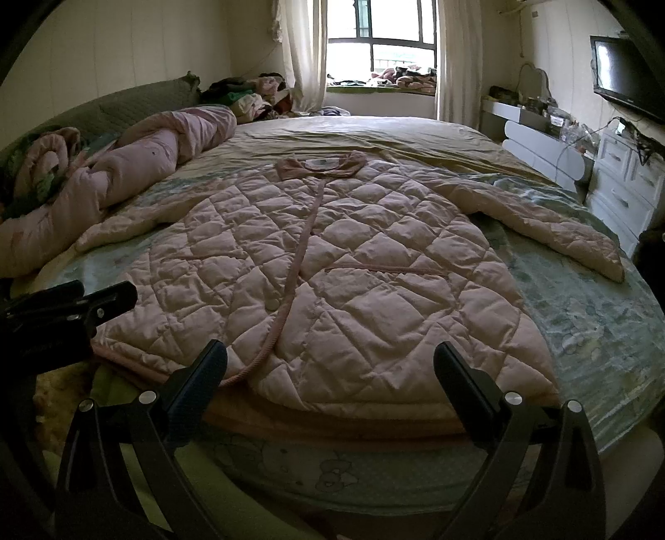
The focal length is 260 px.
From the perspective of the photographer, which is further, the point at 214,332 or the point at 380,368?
the point at 214,332

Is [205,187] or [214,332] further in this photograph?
[205,187]

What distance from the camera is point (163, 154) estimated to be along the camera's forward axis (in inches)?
30.22

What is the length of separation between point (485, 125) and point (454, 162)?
91.98 inches

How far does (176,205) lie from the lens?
0.463m

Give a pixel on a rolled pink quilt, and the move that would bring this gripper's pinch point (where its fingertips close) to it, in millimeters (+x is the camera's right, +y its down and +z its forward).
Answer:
[146,165], offset (-682, -434, 564)

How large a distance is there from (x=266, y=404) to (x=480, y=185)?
0.503 metres

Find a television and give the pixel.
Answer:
[623, 78]

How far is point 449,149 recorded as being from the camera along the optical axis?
773 mm

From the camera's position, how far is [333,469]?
0.157 m

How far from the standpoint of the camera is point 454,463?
0.474ft

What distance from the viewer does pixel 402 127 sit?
1.123 metres

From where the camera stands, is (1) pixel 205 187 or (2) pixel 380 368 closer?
(2) pixel 380 368

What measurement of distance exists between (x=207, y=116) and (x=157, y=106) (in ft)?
2.570

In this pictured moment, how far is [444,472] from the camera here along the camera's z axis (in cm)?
14.1

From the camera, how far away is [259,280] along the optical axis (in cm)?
27.0

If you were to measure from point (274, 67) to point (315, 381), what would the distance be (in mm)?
3069

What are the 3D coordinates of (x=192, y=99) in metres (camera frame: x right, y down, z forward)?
(-1.144, -1.433, 1.503)

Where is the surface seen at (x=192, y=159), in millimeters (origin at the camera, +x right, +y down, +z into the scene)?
(-646, -532, 975)
